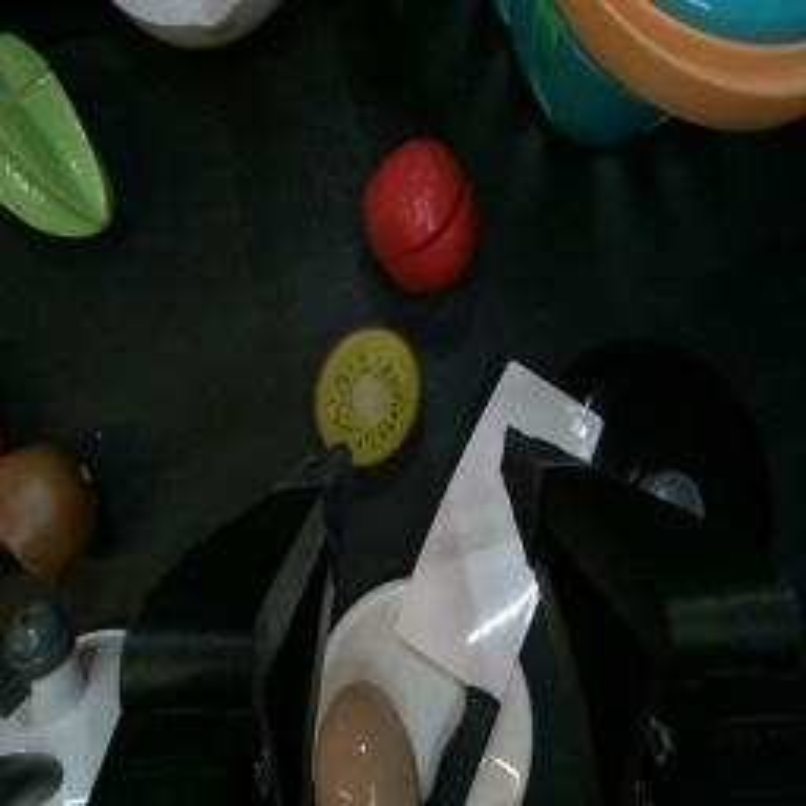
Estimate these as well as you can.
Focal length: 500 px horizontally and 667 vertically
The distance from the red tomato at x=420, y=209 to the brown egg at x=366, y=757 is 189 mm.
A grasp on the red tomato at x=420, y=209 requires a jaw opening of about 57 mm.
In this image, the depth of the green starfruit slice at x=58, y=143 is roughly 253 mm.
